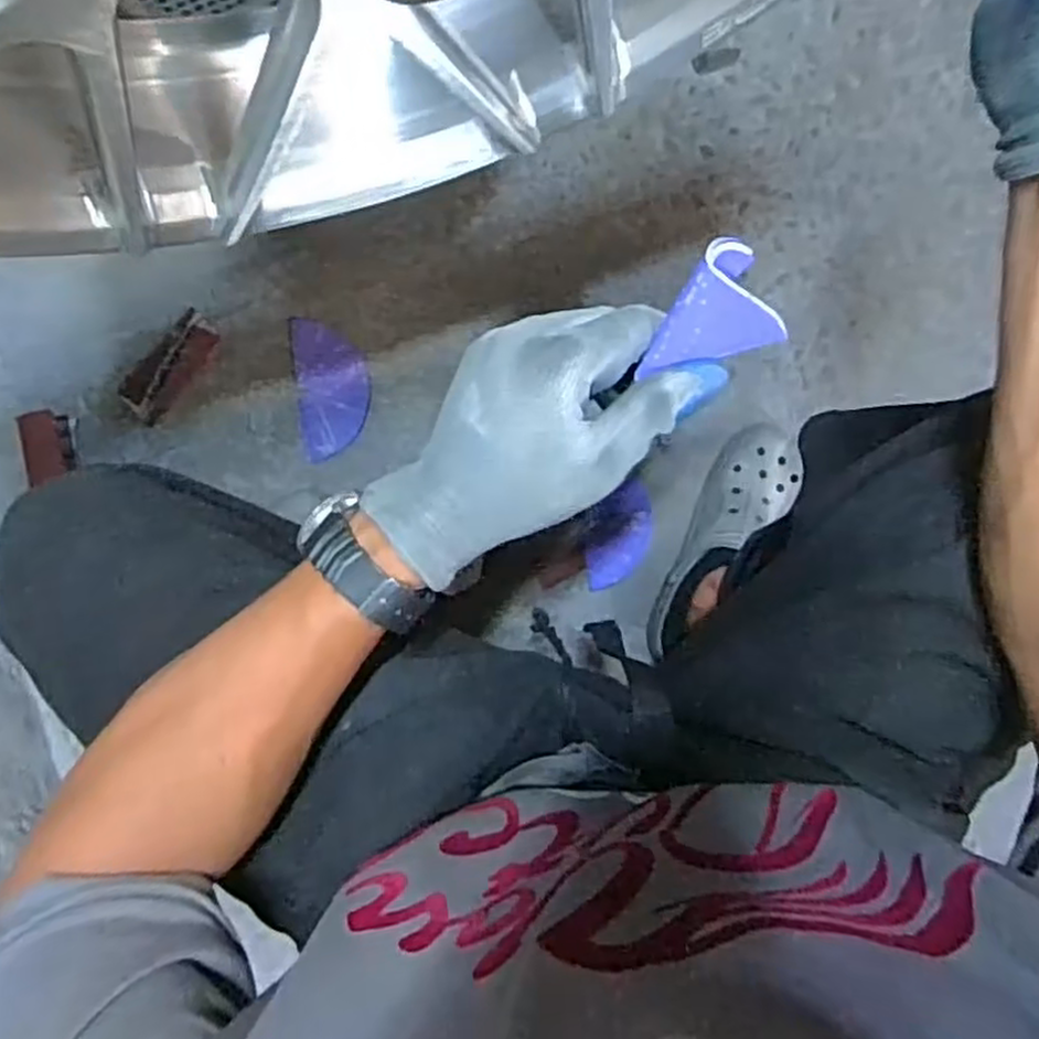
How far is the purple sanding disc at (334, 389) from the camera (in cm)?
83.9
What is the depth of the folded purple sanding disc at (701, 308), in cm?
33.8
